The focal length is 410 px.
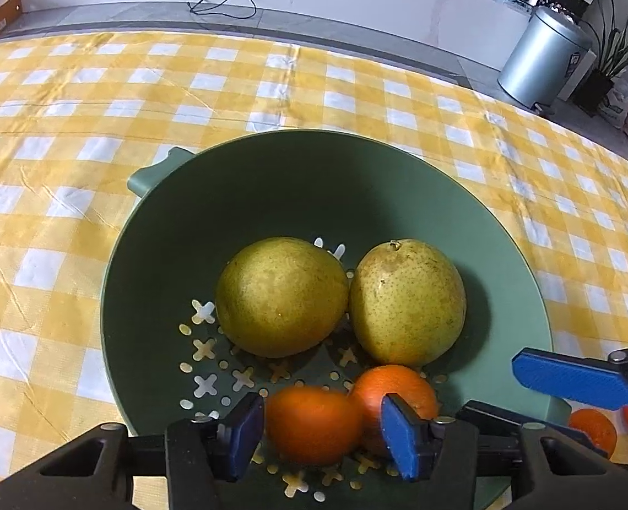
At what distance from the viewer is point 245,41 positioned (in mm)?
417

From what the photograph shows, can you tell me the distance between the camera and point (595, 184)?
422 mm

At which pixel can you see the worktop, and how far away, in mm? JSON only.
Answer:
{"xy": [16, 185], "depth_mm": 251}

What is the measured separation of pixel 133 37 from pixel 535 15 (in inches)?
58.65

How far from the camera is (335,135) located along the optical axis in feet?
0.703

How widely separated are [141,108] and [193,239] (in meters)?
0.190

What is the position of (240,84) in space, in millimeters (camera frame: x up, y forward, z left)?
(163, 363, 69)

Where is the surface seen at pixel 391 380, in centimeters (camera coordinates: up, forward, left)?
(-5.7, 17.9, -3.5)

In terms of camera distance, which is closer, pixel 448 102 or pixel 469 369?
pixel 469 369

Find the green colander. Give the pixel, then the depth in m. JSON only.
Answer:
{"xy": [264, 185], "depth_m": 0.218}

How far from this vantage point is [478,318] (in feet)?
0.704

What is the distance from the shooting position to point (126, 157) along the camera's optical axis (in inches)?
11.21

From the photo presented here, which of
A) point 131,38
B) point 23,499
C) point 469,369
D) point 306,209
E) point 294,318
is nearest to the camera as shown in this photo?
point 23,499

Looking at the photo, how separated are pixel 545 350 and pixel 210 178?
0.592 ft

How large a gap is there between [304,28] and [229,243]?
1394 mm

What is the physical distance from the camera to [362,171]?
0.227 meters

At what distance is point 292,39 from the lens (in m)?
1.271

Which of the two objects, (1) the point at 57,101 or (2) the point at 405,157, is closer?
(2) the point at 405,157

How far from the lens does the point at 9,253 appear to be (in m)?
0.220
